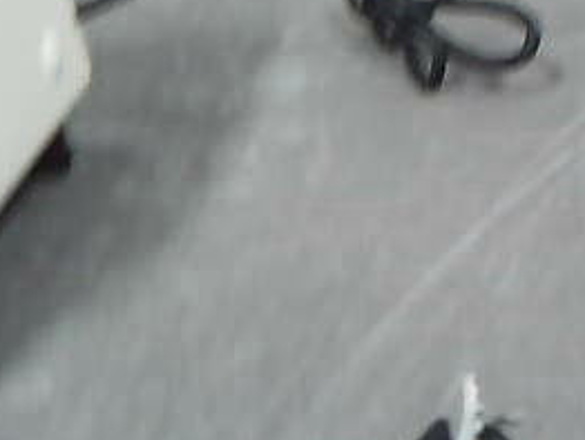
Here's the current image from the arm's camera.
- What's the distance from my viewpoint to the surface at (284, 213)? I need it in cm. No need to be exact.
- 41 centimeters
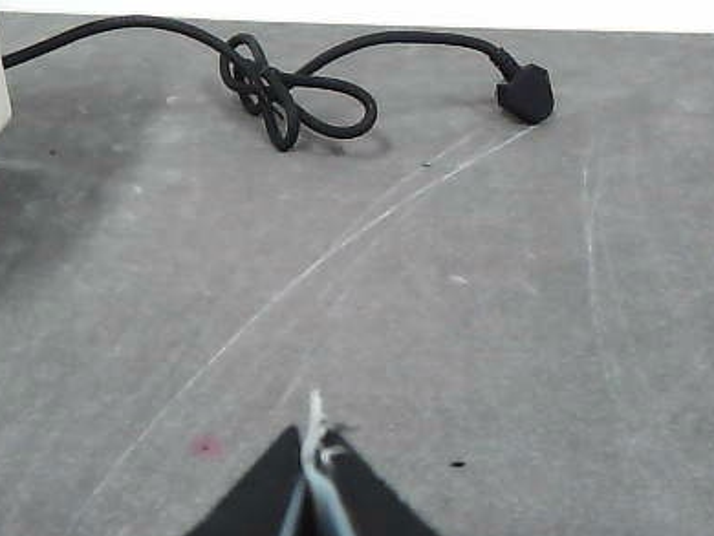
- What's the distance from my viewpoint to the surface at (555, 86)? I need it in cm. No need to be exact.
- 59 centimeters
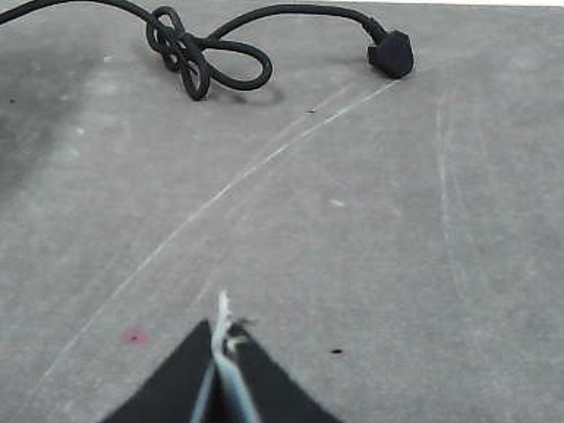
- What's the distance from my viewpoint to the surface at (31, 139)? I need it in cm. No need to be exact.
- 42 centimeters
